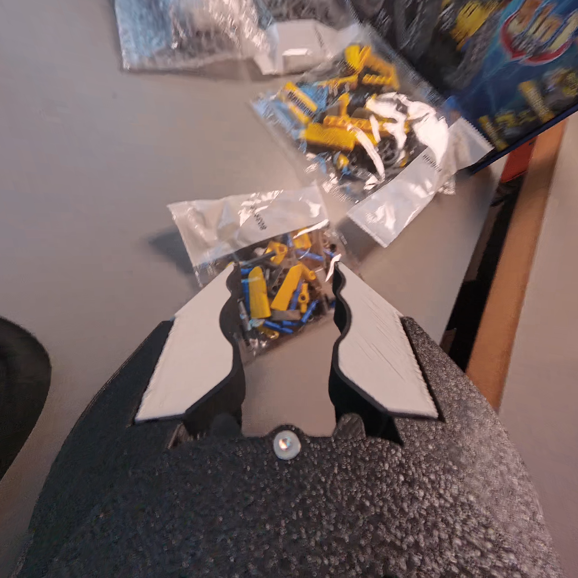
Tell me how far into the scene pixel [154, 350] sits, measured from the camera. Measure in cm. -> 7.9cm
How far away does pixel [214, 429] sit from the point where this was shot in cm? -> 5.8cm
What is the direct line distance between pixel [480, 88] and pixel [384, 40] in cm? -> 14.6cm
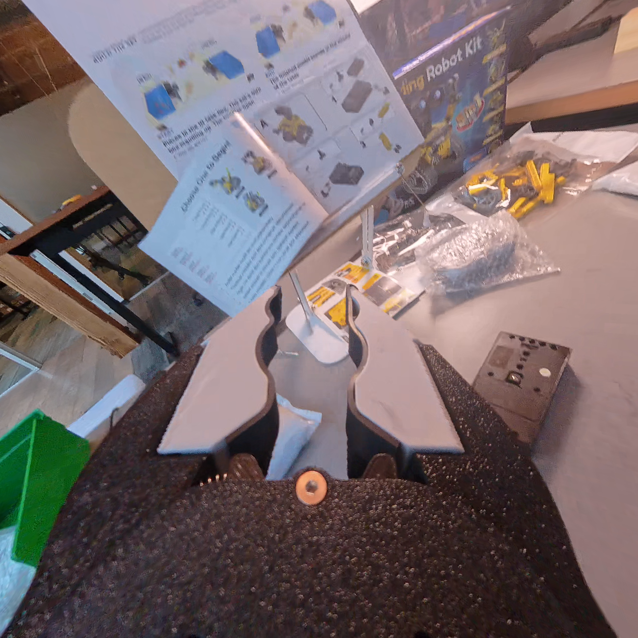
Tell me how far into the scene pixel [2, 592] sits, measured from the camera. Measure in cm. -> 30.6cm
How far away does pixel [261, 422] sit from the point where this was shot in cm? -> 6.9cm
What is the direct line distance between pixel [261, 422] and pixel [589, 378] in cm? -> 30.8cm
